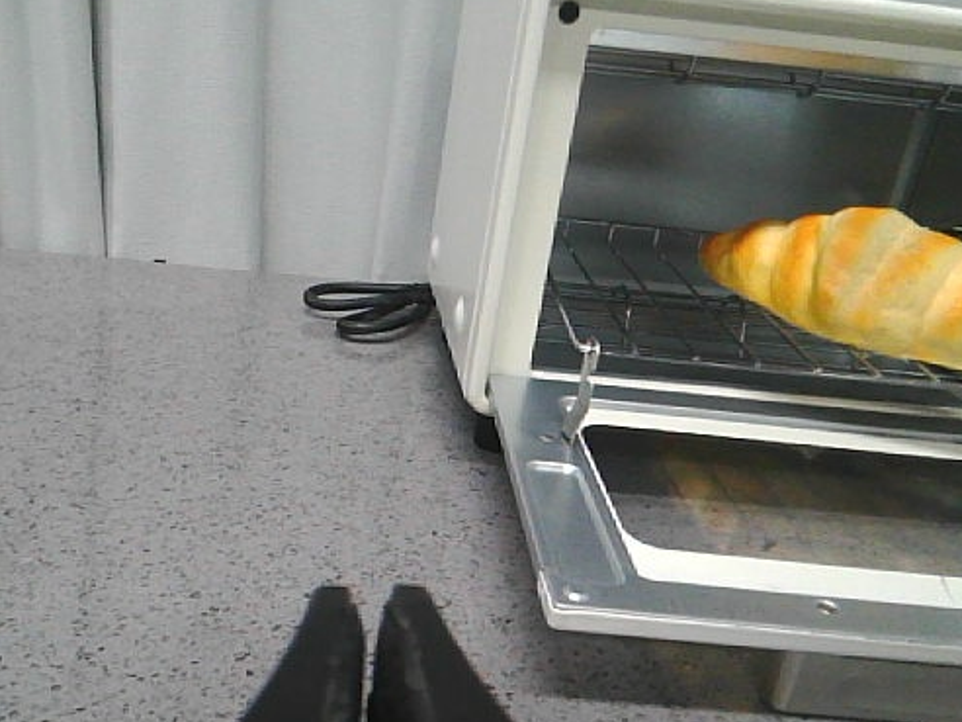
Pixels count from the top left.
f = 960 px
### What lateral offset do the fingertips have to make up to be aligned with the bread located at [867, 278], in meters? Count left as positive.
-0.195

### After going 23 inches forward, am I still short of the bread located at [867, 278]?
no

